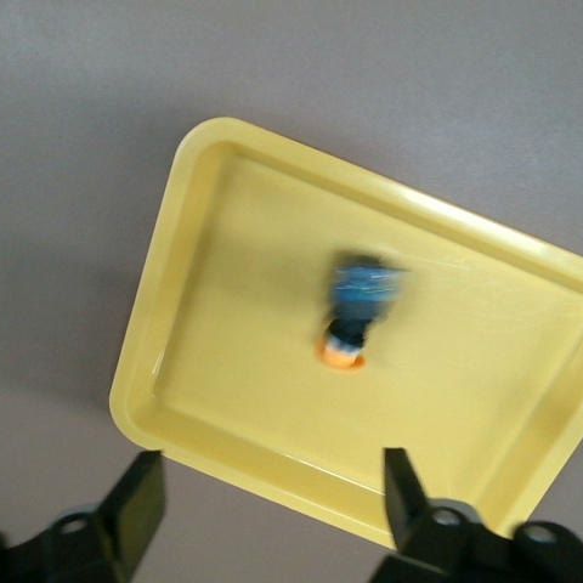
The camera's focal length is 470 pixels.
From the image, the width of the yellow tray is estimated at 32.9 centimeters.
